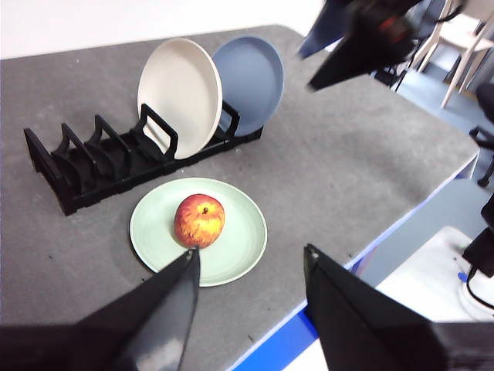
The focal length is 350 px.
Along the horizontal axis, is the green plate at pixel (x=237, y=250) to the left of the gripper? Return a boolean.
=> true
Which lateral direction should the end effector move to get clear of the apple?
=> right
